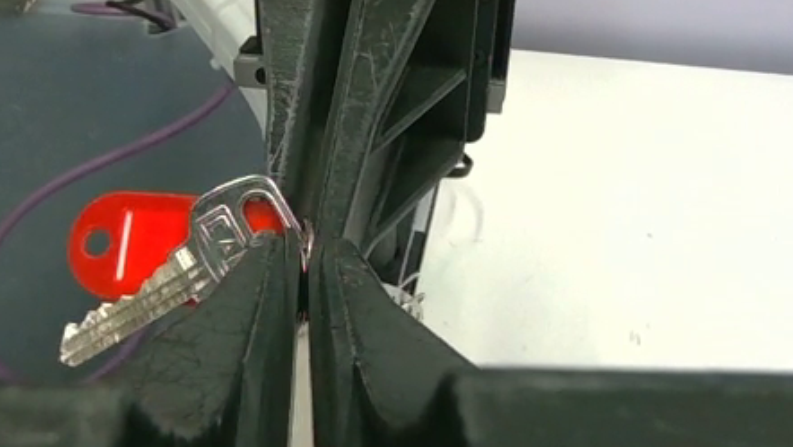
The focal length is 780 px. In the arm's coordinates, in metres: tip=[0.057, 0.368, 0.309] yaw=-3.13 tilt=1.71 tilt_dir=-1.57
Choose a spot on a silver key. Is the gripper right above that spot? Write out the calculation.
Silver key: at (221, 237)
Where the gripper would land: (303, 252)
Offset right in the image ≈ -0.016 m
Offset up in the image ≈ 0.006 m
Image right, in the arm's axes = (cos(yaw), sin(yaw)) = (cos(-3.13), sin(-3.13)) = (-1.000, -0.012)
Image up, in the arm's axes = (-sin(yaw), cos(yaw)) = (0.012, -1.000)
Move = offset right · image right + offset up · image up = -0.016 · (-1.000, -0.012) + 0.006 · (0.012, -1.000) = (0.016, -0.006) m
Goal = tip + move = (0.057, 0.368) + (0.016, -0.006) = (0.073, 0.362) m
Distance to move = √(0.016² + (-0.006)²) = 0.017 m
Lined up (within 0.02 m)? 0.017 < 0.02, so yes
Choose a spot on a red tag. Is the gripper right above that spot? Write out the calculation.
Red tag: at (131, 221)
Where the gripper would land: (303, 252)
Offset right in the image ≈ -0.035 m
Offset up in the image ≈ 0.009 m
Image right, in the arm's axes = (cos(yaw), sin(yaw)) = (cos(-3.13), sin(-3.13)) = (-1.000, -0.012)
Image up, in the arm's axes = (-sin(yaw), cos(yaw)) = (0.012, -1.000)
Move = offset right · image right + offset up · image up = -0.035 · (-1.000, -0.012) + 0.009 · (0.012, -1.000) = (0.035, -0.009) m
Goal = tip + move = (0.057, 0.368) + (0.035, -0.009) = (0.092, 0.359) m
Distance to move = √(0.035² + (-0.009)²) = 0.036 m
Lined up (within 0.02 m)? 0.036 ≥ 0.02, so no
